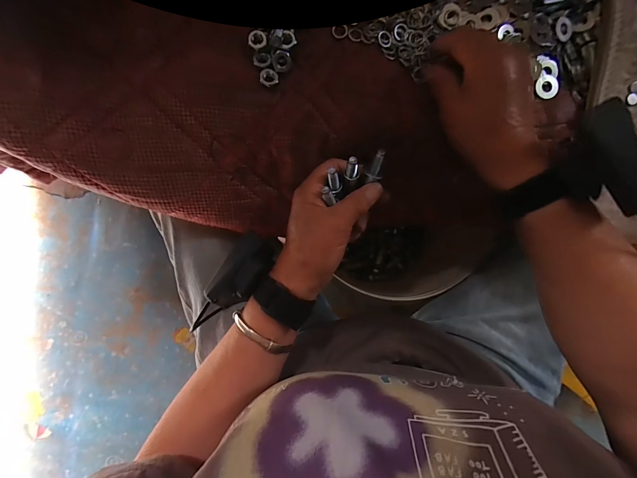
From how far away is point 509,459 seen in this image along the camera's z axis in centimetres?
16.5

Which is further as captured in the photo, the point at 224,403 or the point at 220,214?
the point at 220,214

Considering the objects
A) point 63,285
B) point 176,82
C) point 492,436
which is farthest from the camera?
point 63,285

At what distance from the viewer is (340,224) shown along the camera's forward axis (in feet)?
0.824

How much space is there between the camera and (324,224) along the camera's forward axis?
249mm

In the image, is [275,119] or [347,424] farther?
[275,119]

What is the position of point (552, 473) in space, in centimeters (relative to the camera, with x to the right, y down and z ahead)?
(12.0, 12.0, 15.7)

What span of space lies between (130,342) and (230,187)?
2.122ft

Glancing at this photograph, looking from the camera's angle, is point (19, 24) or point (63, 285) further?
point (63, 285)

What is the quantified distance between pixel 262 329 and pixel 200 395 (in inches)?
2.70

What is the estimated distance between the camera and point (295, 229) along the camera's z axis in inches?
10.16

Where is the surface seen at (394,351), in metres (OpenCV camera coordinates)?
(0.072, 0.108, 0.293)

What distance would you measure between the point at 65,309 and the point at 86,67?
69.0 centimetres

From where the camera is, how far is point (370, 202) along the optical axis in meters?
0.266

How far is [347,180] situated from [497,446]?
0.683 feet

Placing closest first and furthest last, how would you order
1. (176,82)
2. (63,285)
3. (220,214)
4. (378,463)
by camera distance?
(378,463), (176,82), (220,214), (63,285)

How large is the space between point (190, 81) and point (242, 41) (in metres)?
0.057

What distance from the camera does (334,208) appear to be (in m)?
0.254

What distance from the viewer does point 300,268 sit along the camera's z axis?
0.814ft

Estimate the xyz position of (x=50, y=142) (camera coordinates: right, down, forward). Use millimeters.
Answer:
(-212, -77, 242)

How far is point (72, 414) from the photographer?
70.6 centimetres

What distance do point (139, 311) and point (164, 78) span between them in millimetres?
655

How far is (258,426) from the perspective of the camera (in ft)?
0.607
